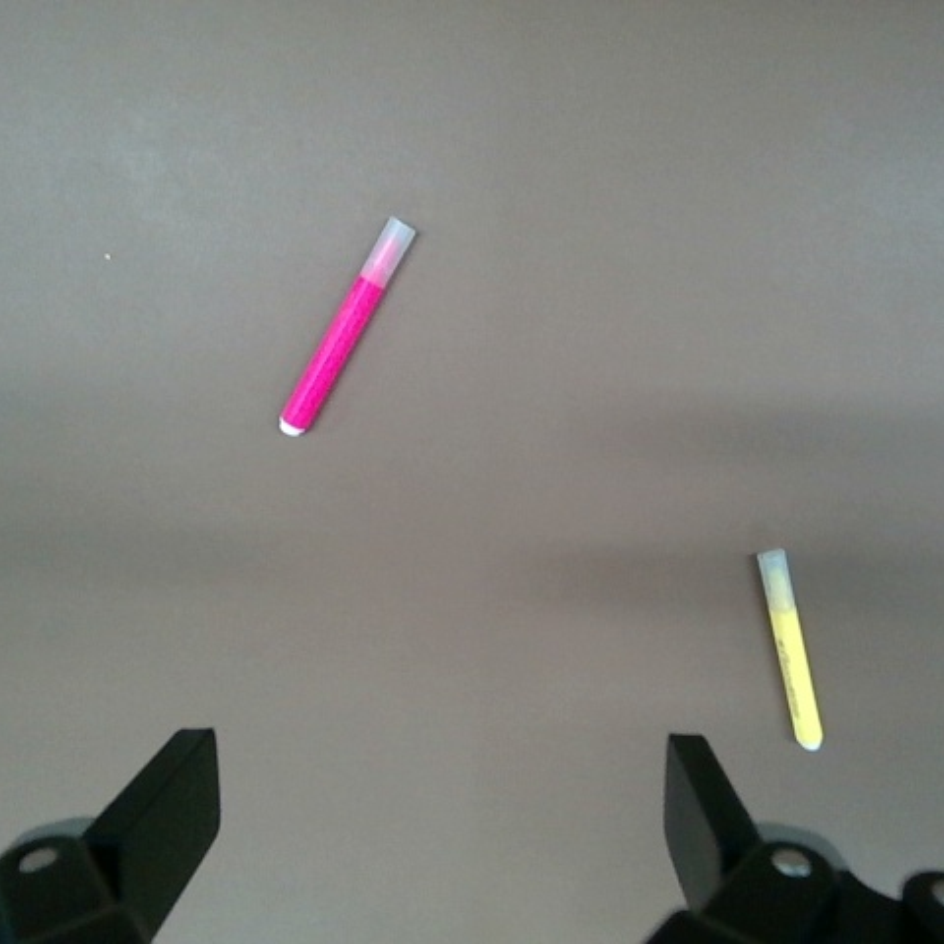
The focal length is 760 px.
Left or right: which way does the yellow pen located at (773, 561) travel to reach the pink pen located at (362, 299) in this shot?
left
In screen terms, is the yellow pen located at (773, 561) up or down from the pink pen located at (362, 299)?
down
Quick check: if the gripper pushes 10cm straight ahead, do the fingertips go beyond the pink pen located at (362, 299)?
No.
